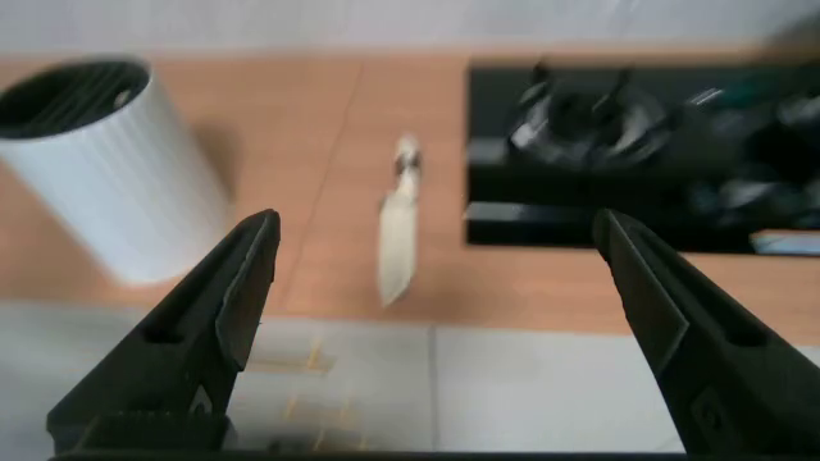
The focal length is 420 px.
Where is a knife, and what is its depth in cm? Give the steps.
Location: (400, 205)
Edge pixels: (379, 220), (415, 222)
Apparent span = √((415 − 379)² + (222 − 220)²) = 36 px
Physical span ≈ 4.0 cm
Depth = focal length × physical span ÷ apparent span = 420 × 4.0 ÷ 36 = 46.7 cm
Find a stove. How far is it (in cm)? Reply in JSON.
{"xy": [682, 146], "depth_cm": 51.8}
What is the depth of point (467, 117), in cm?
58.0
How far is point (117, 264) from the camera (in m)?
0.432
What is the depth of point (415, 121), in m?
0.587
